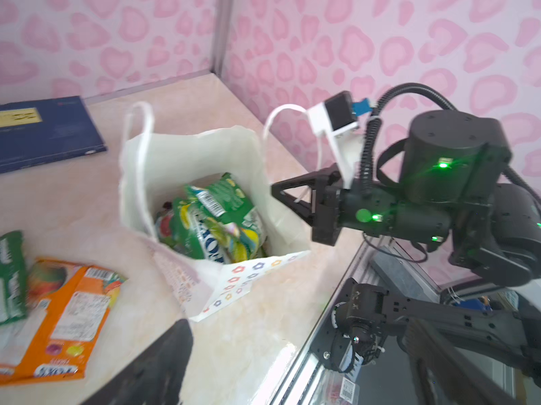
Along the line the hand is pointing, how far ahead of the fingertips does the bag at pixel (163,162) lie? -> The bag at pixel (163,162) is 237 millimeters ahead.
Horizontally speaking, is the green snack at pixel (221,201) right of the tool tip? (yes/no) -> No
Advance the TCP 200 millimeters along its approach direction: would it remain short of the green snack at pixel (221,201)? (yes/no) -> Yes
Give me the side offset to the bag at pixel (163,162), measured from the fingertips. -> 178 millimeters left, roughly.
